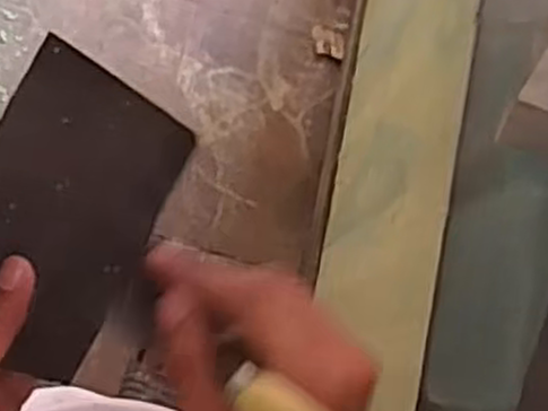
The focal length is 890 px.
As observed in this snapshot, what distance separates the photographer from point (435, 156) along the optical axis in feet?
2.76

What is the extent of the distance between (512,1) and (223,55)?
772 mm

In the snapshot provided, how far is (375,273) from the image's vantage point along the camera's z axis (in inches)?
37.59

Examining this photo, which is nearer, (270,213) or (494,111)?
(494,111)

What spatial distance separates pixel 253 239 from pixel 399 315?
2.088ft

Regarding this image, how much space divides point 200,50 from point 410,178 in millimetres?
667

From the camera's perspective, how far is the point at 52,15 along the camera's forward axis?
143.2cm

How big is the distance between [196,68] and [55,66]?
1.13 metres

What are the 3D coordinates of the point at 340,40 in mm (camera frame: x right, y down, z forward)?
(109, -273, 1500)

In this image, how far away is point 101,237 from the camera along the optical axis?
1.328ft

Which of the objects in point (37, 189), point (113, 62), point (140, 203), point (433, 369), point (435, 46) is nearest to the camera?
point (37, 189)

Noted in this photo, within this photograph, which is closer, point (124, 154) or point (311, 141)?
point (124, 154)

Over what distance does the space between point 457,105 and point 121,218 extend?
0.47 metres

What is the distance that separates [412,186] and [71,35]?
75.9 centimetres

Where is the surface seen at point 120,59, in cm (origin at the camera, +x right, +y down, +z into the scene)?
(-25.2, -24.0, 145.2)

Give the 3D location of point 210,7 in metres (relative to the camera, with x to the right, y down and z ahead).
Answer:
(-0.106, -0.330, 1.490)

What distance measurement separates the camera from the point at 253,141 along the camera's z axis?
1.48 m

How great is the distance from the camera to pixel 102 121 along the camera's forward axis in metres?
0.38

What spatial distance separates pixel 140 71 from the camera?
4.787ft

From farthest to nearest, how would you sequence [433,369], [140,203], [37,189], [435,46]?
1. [435,46]
2. [433,369]
3. [140,203]
4. [37,189]

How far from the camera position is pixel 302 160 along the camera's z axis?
1.48 metres

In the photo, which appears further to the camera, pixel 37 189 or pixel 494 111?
pixel 494 111

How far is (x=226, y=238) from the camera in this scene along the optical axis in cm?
144.9
